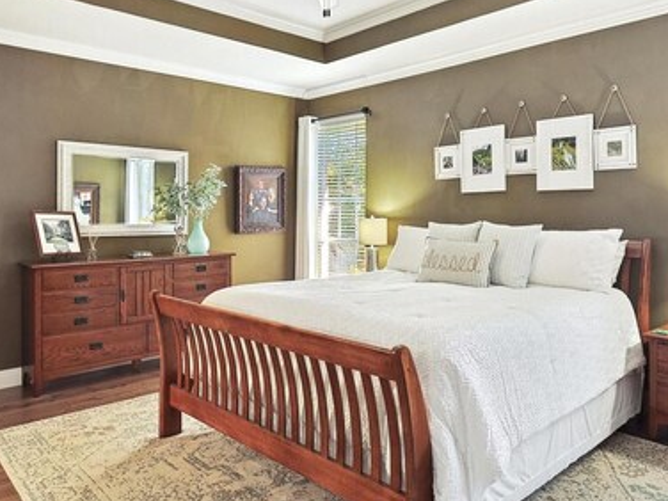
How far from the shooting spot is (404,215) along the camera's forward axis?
5.05m

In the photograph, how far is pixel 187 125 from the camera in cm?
521

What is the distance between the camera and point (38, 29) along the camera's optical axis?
4.19 m

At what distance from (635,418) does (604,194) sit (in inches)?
57.3

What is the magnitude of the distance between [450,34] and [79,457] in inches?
142

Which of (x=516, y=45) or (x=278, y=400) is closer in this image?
(x=278, y=400)

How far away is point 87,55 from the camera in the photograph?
461 centimetres

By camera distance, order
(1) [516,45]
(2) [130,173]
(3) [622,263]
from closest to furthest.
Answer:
1. (3) [622,263]
2. (1) [516,45]
3. (2) [130,173]

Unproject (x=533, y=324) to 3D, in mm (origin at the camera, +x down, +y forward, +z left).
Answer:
(333, 2467, -913)

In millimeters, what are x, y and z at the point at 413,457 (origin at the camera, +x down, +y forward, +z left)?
(689, 1873, -270)

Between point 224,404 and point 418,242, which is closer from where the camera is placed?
point 224,404

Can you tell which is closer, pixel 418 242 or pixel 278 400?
pixel 278 400

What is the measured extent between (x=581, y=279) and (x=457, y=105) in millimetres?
1993

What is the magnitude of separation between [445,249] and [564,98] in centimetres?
143

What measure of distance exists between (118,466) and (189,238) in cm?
240

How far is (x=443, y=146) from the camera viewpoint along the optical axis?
4.67 metres

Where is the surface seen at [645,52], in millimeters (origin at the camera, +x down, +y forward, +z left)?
(-1287, 3377, -2025)

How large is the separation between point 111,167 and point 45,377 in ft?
5.60

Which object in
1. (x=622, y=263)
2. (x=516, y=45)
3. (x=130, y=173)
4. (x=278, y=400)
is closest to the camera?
(x=278, y=400)

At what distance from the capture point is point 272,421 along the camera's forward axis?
2.59m

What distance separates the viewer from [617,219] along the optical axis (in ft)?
11.7

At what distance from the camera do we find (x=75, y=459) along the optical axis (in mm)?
3097

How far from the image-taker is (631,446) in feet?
9.61
